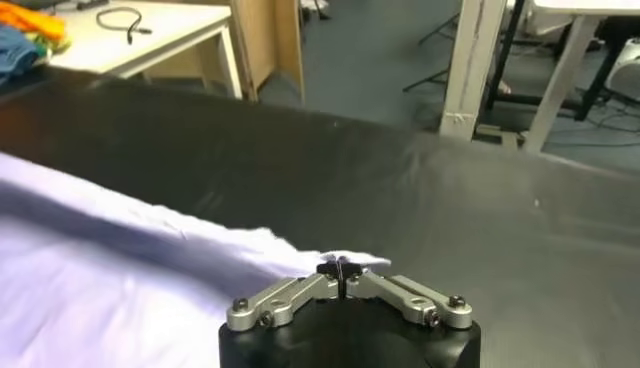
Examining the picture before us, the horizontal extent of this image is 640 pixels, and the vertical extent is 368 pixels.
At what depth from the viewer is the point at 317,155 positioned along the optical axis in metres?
0.461

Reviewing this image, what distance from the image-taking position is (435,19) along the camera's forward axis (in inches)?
139.28

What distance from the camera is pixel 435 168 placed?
1.394 ft

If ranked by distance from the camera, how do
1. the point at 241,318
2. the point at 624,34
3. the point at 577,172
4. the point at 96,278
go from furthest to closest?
the point at 624,34
the point at 577,172
the point at 96,278
the point at 241,318

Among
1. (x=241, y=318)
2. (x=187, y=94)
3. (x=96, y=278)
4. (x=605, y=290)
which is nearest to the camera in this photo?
(x=241, y=318)

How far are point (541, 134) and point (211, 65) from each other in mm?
2046

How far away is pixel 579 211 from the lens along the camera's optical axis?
35.6cm

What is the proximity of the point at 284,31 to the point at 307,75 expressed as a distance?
1.536 feet

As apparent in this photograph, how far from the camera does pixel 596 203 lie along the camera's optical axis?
363 millimetres

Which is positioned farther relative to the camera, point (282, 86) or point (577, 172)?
point (282, 86)

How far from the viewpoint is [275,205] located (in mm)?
393

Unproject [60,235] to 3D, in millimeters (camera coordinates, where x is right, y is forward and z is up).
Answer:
(-285, 354, -50)

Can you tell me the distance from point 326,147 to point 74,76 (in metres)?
0.650

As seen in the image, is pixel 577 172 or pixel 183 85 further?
pixel 183 85

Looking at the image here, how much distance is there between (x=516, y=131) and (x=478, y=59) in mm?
1070

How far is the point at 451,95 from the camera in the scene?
3.672ft

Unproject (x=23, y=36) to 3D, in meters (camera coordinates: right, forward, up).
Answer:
(-0.682, 0.747, 0.349)

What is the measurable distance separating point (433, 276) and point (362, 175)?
0.524ft

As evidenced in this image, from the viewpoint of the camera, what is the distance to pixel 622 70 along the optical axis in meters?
1.979

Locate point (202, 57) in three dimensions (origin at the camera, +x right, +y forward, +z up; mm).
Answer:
(-834, 2283, 919)

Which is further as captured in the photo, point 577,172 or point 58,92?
point 58,92

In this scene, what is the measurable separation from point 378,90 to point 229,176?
6.891ft

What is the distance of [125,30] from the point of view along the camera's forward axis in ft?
3.282
